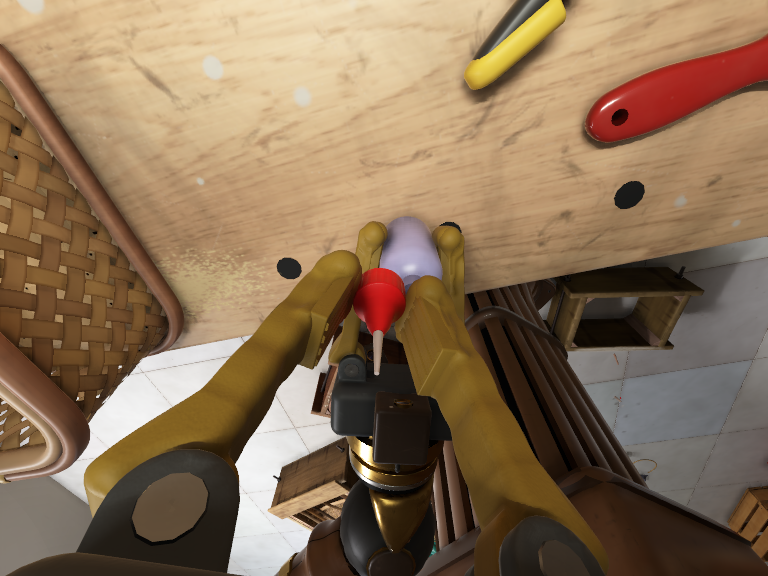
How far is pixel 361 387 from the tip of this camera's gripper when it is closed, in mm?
96

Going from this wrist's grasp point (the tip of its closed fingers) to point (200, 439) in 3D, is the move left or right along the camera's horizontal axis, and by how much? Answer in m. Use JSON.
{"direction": "left", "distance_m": 0.030}

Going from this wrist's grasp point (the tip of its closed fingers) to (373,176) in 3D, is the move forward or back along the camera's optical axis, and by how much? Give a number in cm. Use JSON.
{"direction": "forward", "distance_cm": 7.9}

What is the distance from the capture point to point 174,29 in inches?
6.93

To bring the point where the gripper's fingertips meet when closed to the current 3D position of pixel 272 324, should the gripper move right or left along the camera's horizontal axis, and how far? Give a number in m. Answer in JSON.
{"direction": "left", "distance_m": 0.028}

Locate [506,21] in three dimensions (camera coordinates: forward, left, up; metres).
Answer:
(0.158, -0.058, 0.127)

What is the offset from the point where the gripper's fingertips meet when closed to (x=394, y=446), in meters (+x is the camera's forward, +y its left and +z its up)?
(0.052, -0.008, -0.087)

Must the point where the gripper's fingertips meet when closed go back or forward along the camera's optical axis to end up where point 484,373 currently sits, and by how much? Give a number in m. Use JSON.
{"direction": "back", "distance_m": 0.037}

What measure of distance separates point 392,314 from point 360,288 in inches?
0.62

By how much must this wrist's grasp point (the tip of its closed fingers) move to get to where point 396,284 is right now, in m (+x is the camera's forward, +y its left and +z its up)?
(-0.011, -0.007, 0.004)

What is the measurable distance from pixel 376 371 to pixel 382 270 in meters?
0.04

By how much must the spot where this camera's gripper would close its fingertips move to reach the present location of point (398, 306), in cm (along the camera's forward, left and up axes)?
(-1.1, -0.7, -0.4)

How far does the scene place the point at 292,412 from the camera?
1.55 m

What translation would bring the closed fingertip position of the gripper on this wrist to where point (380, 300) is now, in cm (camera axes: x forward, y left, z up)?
(-1.6, -0.1, -0.2)

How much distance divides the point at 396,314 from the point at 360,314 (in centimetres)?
1.4

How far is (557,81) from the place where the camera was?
18.7 centimetres

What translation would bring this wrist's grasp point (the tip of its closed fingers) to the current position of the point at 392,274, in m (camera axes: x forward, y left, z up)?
(-0.006, -0.005, 0.008)

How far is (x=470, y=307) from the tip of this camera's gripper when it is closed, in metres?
0.53

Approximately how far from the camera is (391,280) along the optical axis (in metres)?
0.12

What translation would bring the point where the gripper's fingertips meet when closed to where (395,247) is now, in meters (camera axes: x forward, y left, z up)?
(0.051, -0.008, 0.025)
